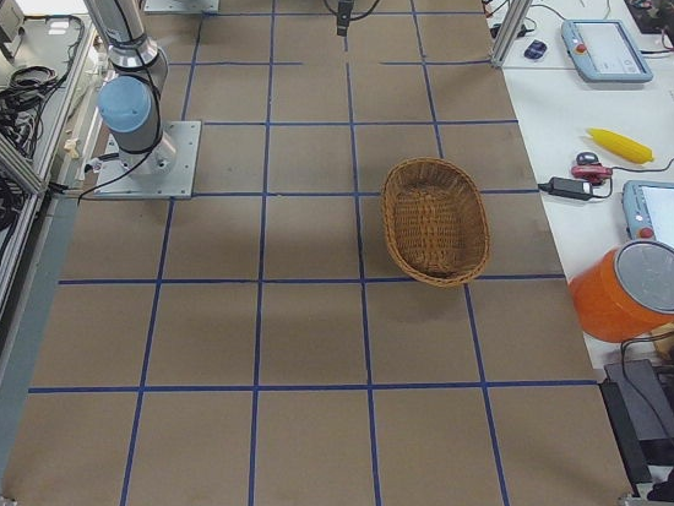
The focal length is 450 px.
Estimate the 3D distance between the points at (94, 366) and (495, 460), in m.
0.846
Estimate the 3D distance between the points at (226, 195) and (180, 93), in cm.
40.0
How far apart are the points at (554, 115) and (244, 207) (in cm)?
101.2
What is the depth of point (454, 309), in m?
1.028
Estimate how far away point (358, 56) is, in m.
1.439
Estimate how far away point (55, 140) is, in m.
2.140
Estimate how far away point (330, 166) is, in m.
1.229
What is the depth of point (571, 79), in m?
1.489
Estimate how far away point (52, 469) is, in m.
0.873
